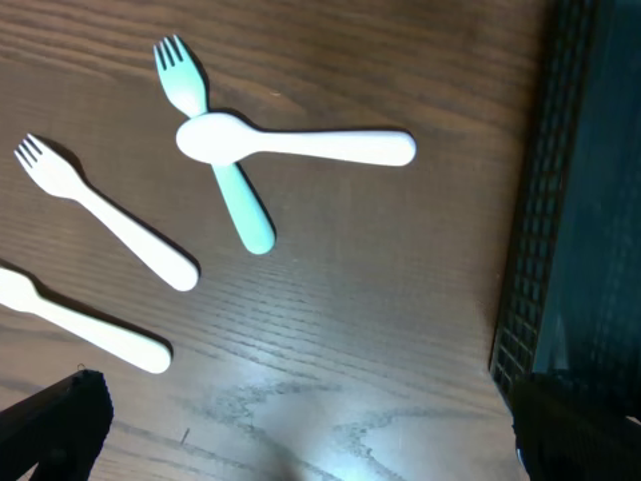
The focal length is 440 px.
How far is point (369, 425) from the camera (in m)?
0.310
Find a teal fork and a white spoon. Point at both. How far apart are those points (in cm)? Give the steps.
Teal fork: at (182, 79), depth ≈ 28.8 cm
White spoon: at (217, 139), depth ≈ 29.1 cm
Gap across the image ≈ 4.6 cm
Depth gap = 29.1 - 28.8 = 0.3 cm
Straight-line distance = sqrt(gap across the image^2 + depth gap^2) = sqrt(4.6^2 + 0.3^2) = 4.6 cm
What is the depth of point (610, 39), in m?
0.271
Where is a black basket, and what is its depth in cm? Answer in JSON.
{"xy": [614, 295], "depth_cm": 28.4}
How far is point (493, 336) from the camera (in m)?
0.298
